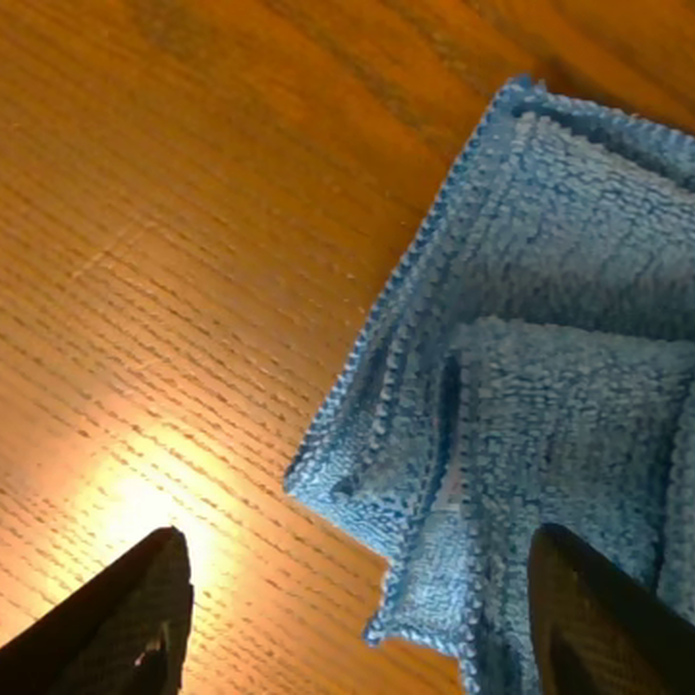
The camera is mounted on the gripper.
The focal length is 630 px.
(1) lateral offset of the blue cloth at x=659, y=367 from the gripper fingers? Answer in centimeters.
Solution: 5 centimeters to the right, more or less.
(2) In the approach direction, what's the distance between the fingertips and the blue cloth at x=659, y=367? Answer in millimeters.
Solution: 27 millimeters ahead.
